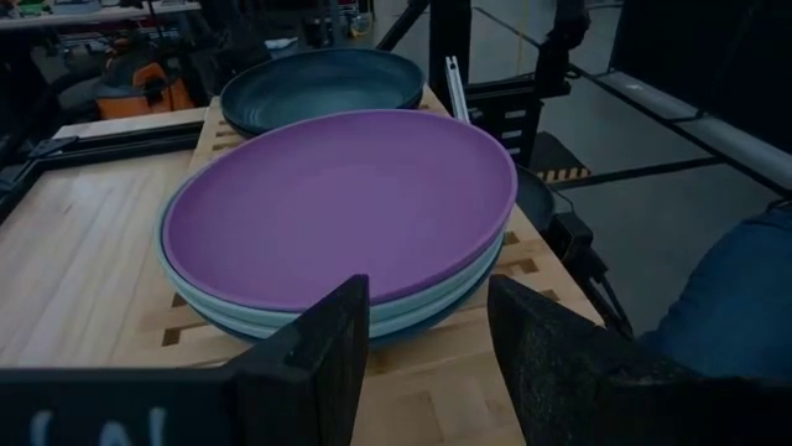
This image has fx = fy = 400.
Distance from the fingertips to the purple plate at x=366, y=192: 7 inches.
